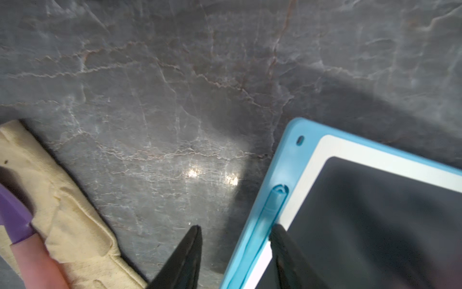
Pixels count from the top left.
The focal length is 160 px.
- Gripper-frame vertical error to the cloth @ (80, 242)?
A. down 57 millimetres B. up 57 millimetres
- A
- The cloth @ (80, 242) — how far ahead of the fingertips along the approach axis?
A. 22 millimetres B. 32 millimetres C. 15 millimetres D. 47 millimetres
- B
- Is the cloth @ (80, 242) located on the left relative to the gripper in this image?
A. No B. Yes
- B
